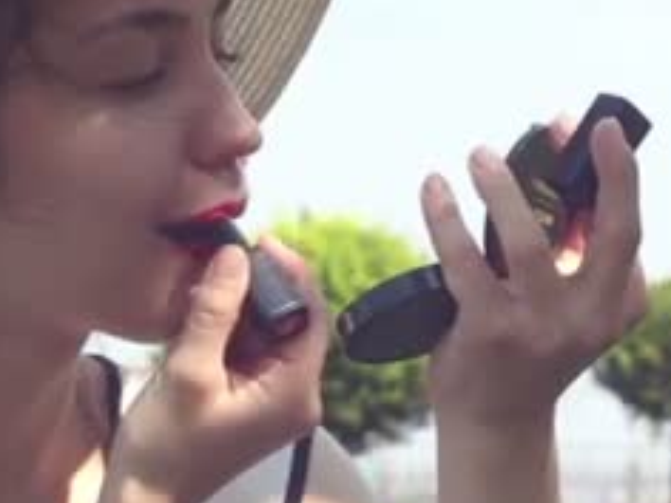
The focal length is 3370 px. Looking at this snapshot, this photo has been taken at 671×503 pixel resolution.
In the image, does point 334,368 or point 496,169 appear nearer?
point 496,169

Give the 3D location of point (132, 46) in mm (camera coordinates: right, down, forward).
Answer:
(-154, -155, 2543)

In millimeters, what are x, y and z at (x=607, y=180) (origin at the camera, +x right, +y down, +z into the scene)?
(186, -49, 2326)

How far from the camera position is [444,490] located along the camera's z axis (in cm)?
246

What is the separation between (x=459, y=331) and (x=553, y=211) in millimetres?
108

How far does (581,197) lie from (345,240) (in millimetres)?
14883

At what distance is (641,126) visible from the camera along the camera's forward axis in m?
2.37

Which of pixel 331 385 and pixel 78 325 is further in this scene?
pixel 331 385

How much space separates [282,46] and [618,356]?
17682 mm

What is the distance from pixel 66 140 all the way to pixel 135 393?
1.19 ft

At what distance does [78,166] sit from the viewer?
2516 mm

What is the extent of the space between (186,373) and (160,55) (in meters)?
0.26

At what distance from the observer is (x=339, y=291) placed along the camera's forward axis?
16564mm

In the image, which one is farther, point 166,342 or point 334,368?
point 334,368

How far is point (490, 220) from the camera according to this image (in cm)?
234

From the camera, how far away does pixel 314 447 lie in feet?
9.17

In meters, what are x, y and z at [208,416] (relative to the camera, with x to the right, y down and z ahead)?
(-0.09, 0.12, 2.45)

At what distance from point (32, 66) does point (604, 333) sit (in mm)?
497

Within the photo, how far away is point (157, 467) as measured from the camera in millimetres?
2478

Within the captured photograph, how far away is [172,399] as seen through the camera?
8.08 feet

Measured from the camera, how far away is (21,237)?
8.41 ft
